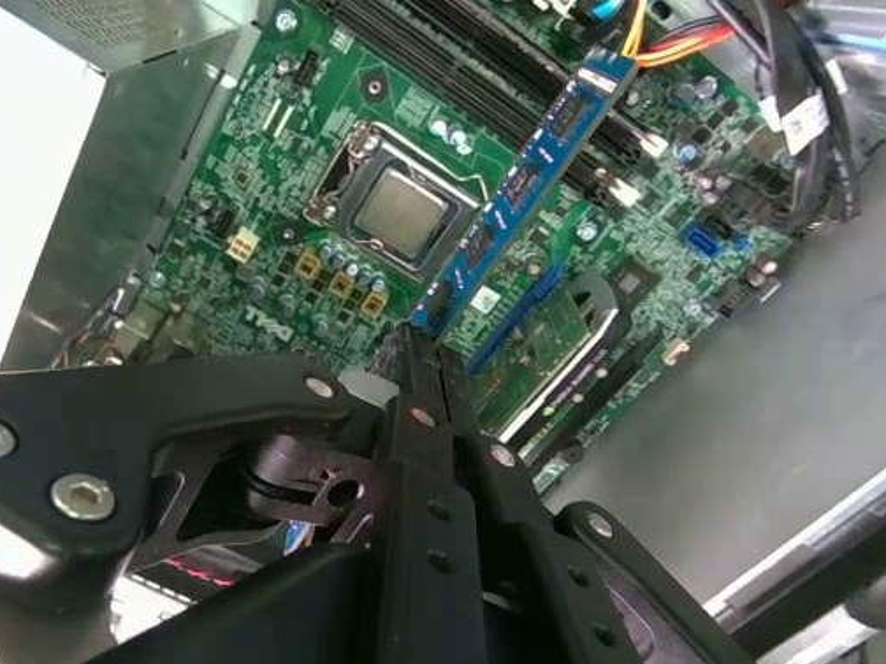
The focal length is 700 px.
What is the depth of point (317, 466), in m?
0.12
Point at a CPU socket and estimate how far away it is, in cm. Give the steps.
Position in the image: (384, 194)
Edges: (368, 248), (424, 153)
Apparent size = sqrt((424 - 368)**2 + (248 - 153)**2) = 110 px
Real size ~ 4.8 cm
Distance = focal length * real size / apparent size = 700 * 4.8 / 110 = 30.5 cm
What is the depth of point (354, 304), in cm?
34.3
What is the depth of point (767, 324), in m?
0.31
